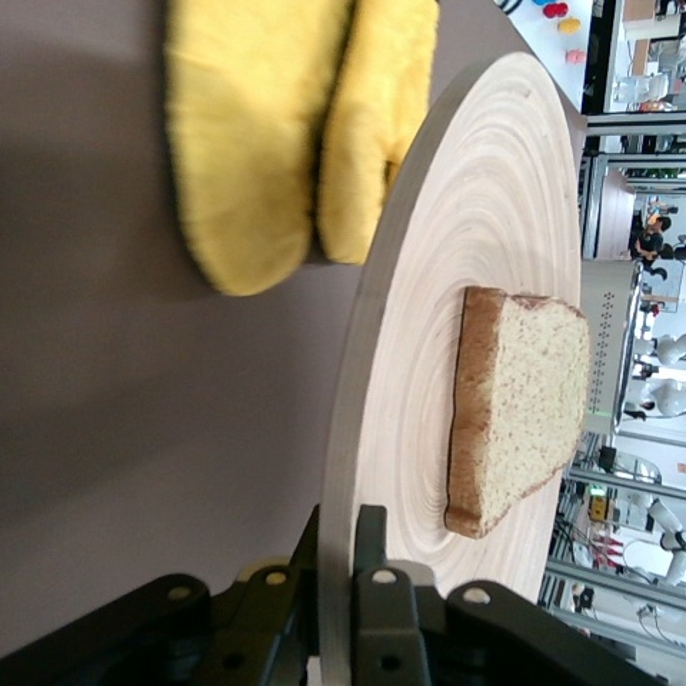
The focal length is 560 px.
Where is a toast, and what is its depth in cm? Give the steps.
Position in the image: (519, 402)
Edges: (509, 510), (529, 296)
Size in the image = sqrt((529 - 509)^2 + (510 - 296)^2) = 215 px
True size: about 10.4 cm
Distance = focal length * true size / size in the image = 560 * 10.4 / 215 = 27.1 cm
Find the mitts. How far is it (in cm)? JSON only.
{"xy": [290, 127], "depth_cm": 27.8}
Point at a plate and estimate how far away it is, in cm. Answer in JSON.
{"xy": [390, 327], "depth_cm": 12.7}
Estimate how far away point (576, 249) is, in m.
0.326
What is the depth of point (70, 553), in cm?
21.5
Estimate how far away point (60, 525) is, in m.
0.210
